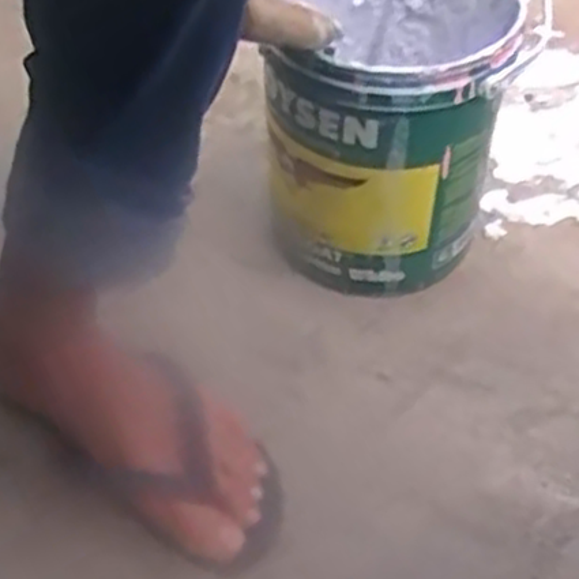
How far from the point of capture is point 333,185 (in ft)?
2.103

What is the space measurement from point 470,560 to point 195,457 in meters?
0.186

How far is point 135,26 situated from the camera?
1.337 feet

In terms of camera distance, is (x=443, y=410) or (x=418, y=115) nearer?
(x=418, y=115)

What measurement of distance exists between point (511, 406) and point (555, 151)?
0.277 m

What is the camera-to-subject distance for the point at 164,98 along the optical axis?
0.435 metres

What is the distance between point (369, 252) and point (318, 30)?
18.5 centimetres

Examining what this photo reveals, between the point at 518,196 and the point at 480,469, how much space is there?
26.8 centimetres

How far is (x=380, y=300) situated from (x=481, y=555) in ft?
0.711

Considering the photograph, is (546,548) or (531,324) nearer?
(546,548)

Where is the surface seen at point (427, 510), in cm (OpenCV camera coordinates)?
(9.0, 14.4, 59.3)

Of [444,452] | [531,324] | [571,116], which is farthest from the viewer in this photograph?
[571,116]

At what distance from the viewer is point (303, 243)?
70.0 centimetres

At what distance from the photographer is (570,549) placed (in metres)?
0.576

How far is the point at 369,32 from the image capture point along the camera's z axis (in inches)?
28.85

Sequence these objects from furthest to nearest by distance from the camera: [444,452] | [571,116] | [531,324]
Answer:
[571,116], [531,324], [444,452]

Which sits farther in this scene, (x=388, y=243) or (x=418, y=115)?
(x=388, y=243)

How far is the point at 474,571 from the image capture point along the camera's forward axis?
56.6 cm

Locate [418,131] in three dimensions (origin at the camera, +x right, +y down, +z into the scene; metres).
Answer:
(0.082, -0.099, 0.591)

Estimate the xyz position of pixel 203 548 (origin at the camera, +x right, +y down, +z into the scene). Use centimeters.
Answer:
(-5.2, 15.8, 55.6)

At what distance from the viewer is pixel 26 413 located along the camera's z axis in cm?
63.0

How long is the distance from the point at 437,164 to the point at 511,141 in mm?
241

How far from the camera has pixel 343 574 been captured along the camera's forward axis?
0.564m
